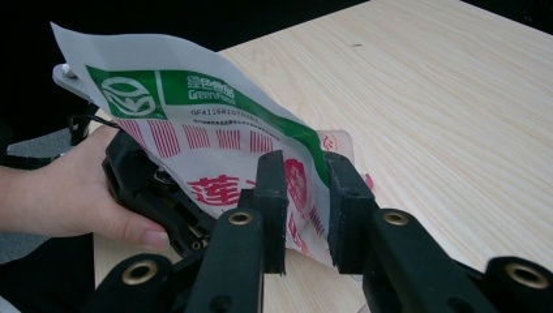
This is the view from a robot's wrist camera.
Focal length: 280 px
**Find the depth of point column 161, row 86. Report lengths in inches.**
Depth: 4.3 in.

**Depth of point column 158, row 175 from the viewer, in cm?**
Somewhere near 18.2 cm.

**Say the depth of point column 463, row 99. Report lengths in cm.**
It's roughly 31.8 cm from the lens.

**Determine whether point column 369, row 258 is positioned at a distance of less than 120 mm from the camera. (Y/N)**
Y.

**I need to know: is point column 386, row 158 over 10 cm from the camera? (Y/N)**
Y.

